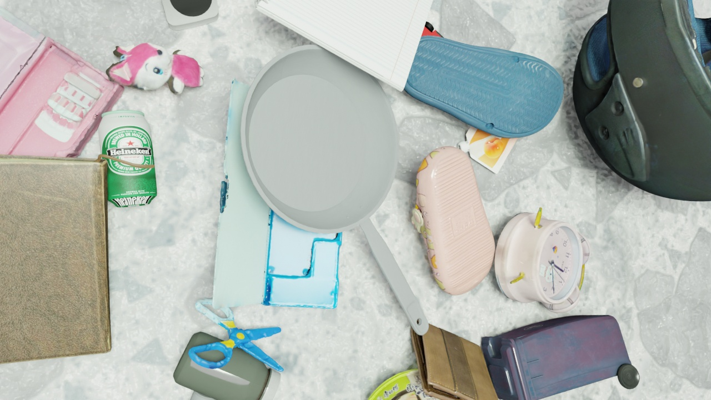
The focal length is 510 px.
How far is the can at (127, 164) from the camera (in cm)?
55.8
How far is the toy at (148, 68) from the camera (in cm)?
56.9
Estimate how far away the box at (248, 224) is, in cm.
58.8
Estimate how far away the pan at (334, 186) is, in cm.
57.5
